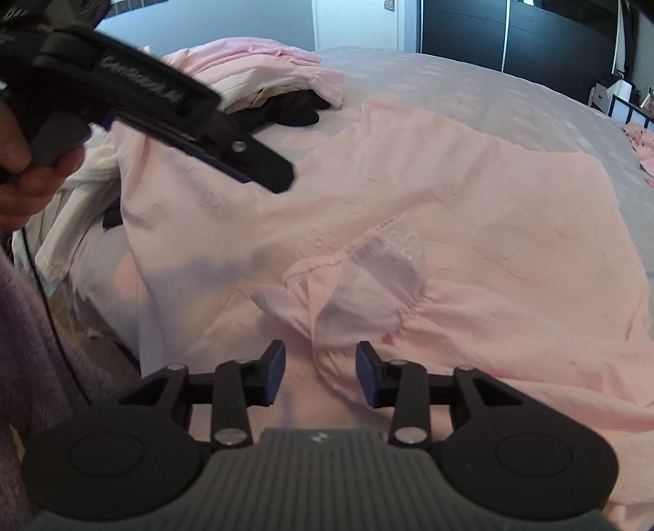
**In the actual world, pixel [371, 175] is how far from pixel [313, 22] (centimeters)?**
Straight line: 274.5 cm.

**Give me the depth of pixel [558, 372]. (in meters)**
That's 0.152 m.

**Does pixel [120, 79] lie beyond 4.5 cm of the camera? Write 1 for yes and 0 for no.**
1

